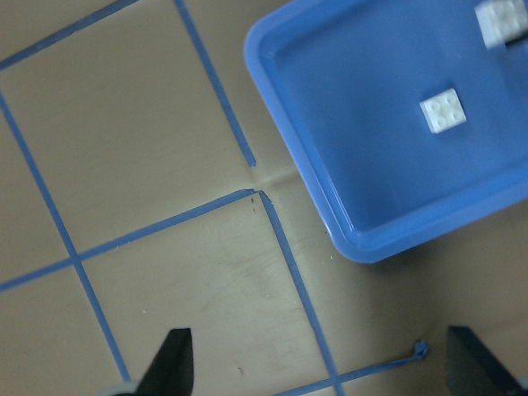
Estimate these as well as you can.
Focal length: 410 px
- what in-plane offset gets the end effector aligned with the blue tray at column 343, row 62 in the wrist cam view
(in millimeters) Roughly is fine. Digits only. Use signs: + is right and up.
= 46, 156
- Estimate the distance between the camera and the blue tray at column 343, row 62. (in millimeters) Roughly is fine. Digits only.
= 445
